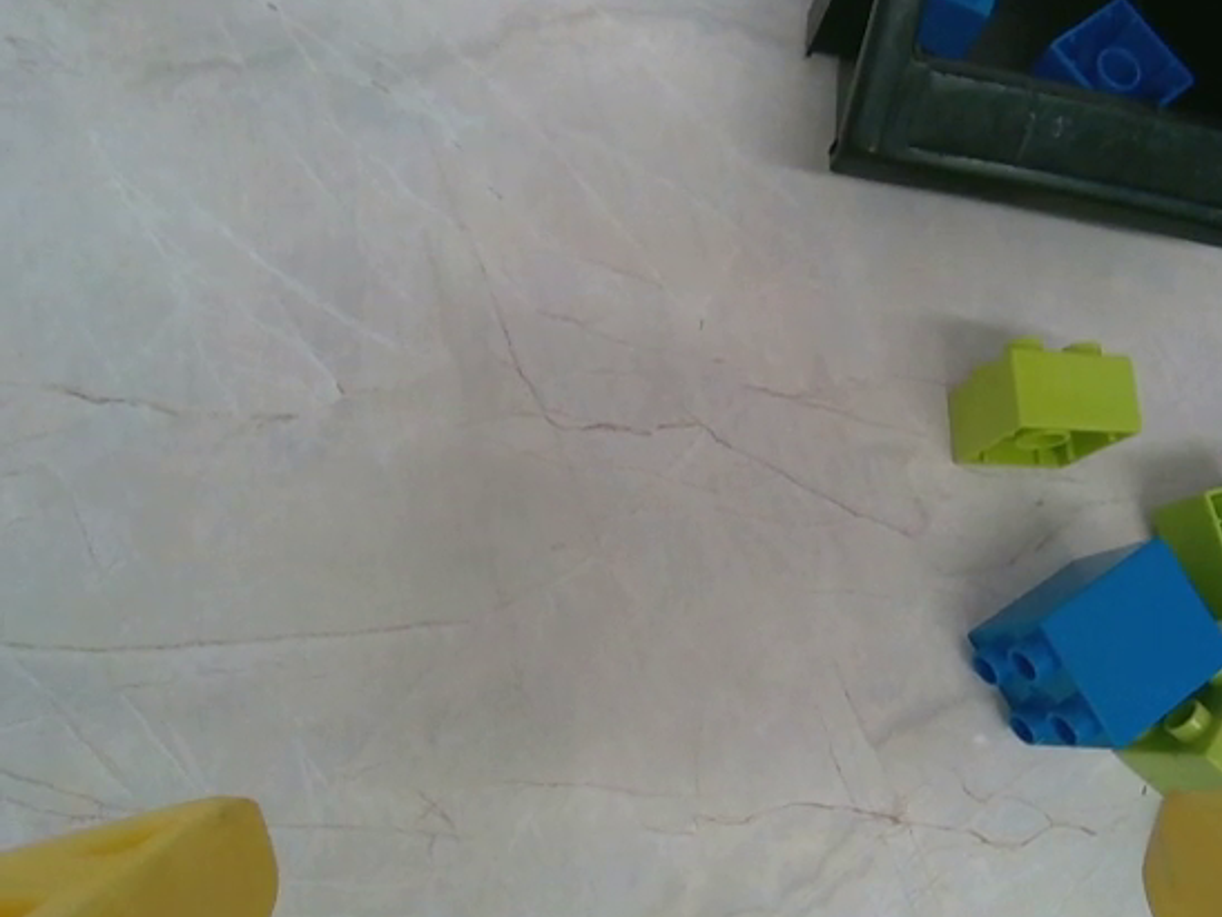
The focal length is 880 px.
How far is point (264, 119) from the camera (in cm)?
20.7
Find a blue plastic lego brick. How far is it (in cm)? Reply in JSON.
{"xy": [1098, 652], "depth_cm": 18.6}
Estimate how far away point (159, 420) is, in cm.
18.7
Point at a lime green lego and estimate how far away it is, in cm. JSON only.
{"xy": [1033, 409], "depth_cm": 19.7}
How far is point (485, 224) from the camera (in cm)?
21.2
